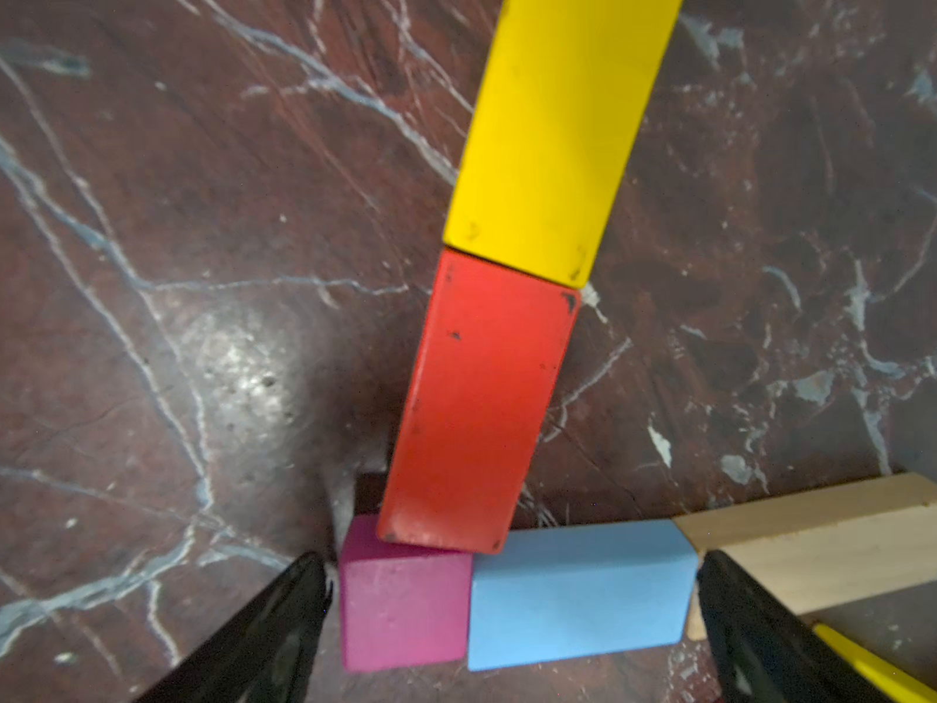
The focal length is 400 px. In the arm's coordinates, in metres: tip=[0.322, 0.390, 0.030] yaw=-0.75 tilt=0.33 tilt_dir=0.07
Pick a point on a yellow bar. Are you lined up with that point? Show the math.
Yellow bar: pixel (554, 133)
Spot straight below the gripper: (513, 569)
Error right in the image ≈ 0.005 m
Error up in the image ≈ 0.090 m
Image right, in the arm's axes = (cos(yaw), sin(yaw)) = (cos(-0.75), sin(-0.75)) = (0.732, -0.682)
Image up, in the arm's axes = (-sin(yaw), cos(yaw)) = (0.682, 0.732)
Move = error right × image right + error up × image up = 0.005 × (0.732, -0.682) + 0.090 × (0.682, 0.732) = (0.065, 0.062) m
Target = tip + move = (0.322, 0.390) + (0.065, 0.062) = (0.387, 0.452) m
Length of the move = √(0.065² + 0.062²) = 0.090 m
Lined up (within 0.02 m)? 0.090 ≥ 0.02, so no
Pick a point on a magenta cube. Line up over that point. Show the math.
Magenta cube: pixel (402, 602)
Spot straight below the gripper: (513, 569)
Error right in the image ≈ -0.026 m
Error up in the image ≈ -0.004 m
Image right, in the arm's axes = (cos(yaw), sin(yaw)) = (cos(-0.75), sin(-0.75)) = (0.732, -0.682)
Image up, in the arm's axes = (-sin(yaw), cos(yaw)) = (0.682, 0.732)
Move = error right × image right + error up × image up = -0.026 × (0.732, -0.682) + (-0.004) × (0.682, 0.732) = (-0.022, 0.015) m
Target = tip + move = (0.322, 0.390) + (-0.022, 0.015) = (0.300, 0.405) m
Length of the move = √((-0.022)² + 0.015²) = 0.027 m
Lined up already (within 0.02 m)? 0.027 ≥ 0.02, so no
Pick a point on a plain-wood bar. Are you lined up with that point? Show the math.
Plain-wood bar: pixel (822, 542)
Spot straight below the gripper: (513, 569)
Error right in the image ≈ 0.090 m
Error up in the image ≈ -0.005 m (measured in the arm's xy plane; from this camera angle, the point appears above the landing spot)
Image right, in the arm's axes = (cos(yaw), sin(yaw)) = (cos(-0.75), sin(-0.75)) = (0.732, -0.682)
Image up, in the arm's axes = (-sin(yaw), cos(yaw)) = (0.682, 0.732)
Move = error right × image right + error up × image up = 0.090 × (0.732, -0.682) + (-0.005) × (0.682, 0.732) = (0.062, -0.065) m
Target = tip + move = (0.322, 0.390) + (0.062, -0.065) = (0.384, 0.325) m
Length of the move = √(0.062² + (-0.065)²) = 0.090 m
Lined up (within 0.02 m)? 0.090 ≥ 0.02, so no
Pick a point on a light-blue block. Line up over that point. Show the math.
Light-blue block: pixel (579, 596)
Spot straight below the gripper: (513, 569)
Error right in the image ≈ 0.017 m
Error up in the image ≈ -0.010 m
Image right, in the arm's axes = (cos(yaw), sin(yaw)) = (cos(-0.75), sin(-0.75)) = (0.732, -0.682)
Image up, in the arm's axes = (-sin(yaw), cos(yaw)) = (0.682, 0.732)
Move = error right × image right + error up × image up = 0.017 × (0.732, -0.682) + (-0.010) × (0.682, 0.732) = (0.006, -0.019) m
Target = tip + move = (0.322, 0.390) + (0.006, -0.019) = (0.328, 0.371) m
Length of the move = √(0.006² + (-0.019)²) = 0.01992 m
Lined up already (within 0.02 m)? 0.01992 < 0.02, so yes
